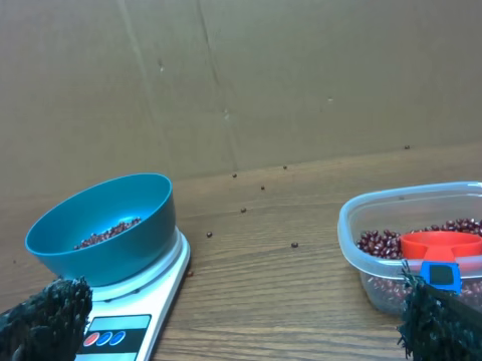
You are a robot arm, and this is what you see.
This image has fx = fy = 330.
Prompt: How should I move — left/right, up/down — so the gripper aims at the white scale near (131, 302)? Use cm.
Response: left 12.7 centimetres, down 18.8 centimetres

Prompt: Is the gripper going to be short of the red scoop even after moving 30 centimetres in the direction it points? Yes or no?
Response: no

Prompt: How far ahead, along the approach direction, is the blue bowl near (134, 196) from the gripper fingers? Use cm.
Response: approximately 33.0 centimetres

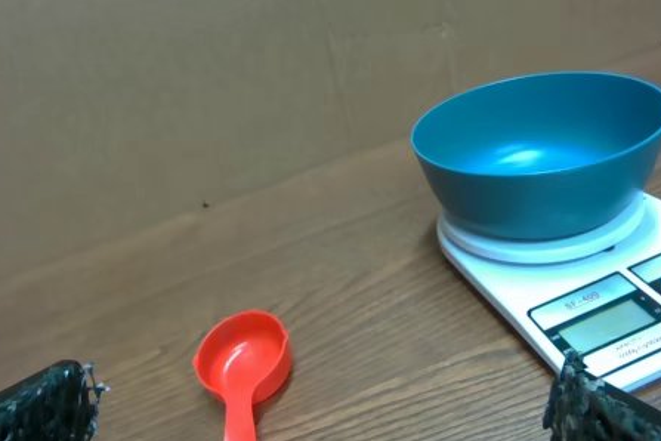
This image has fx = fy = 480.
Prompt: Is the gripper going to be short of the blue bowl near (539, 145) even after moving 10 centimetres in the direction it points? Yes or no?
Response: yes

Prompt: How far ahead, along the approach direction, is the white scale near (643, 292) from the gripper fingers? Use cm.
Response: approximately 16.5 centimetres

